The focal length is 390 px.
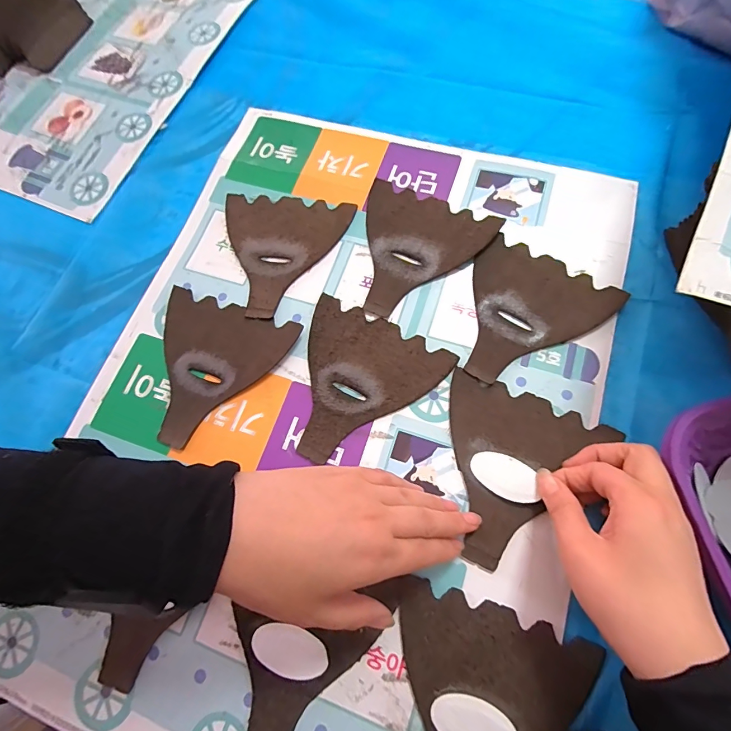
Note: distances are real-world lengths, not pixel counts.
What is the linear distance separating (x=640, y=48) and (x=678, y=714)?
1.726ft

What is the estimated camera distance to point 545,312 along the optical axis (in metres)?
0.314

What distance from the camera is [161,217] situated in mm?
377

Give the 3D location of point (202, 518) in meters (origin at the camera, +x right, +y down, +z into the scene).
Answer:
(-0.069, 0.065, 0.164)

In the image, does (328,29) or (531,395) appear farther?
(328,29)

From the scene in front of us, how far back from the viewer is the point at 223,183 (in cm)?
38.1

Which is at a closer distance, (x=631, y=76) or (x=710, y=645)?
(x=710, y=645)

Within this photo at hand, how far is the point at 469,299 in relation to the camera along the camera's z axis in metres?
0.326

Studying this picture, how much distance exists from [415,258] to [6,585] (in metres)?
0.322

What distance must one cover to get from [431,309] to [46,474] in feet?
0.880

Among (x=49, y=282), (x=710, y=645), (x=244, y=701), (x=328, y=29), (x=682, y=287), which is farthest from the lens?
(x=328, y=29)

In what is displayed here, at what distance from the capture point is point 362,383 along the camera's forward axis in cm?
30.8

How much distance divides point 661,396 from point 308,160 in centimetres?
36.4

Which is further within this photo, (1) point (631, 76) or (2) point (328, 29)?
(2) point (328, 29)

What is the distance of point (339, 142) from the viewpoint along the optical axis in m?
0.391

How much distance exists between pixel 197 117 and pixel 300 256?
8.24 inches

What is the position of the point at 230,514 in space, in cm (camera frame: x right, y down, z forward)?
(-6.0, 6.7, 17.2)

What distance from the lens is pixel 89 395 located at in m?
0.316

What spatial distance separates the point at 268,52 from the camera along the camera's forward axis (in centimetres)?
43.0

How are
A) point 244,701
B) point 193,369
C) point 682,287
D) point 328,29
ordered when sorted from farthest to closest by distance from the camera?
point 328,29, point 193,369, point 244,701, point 682,287

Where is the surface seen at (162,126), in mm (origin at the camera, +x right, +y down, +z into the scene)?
(-212, -250, 413)

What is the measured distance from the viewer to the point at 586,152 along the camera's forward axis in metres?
0.372

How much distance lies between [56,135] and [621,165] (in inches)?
22.48
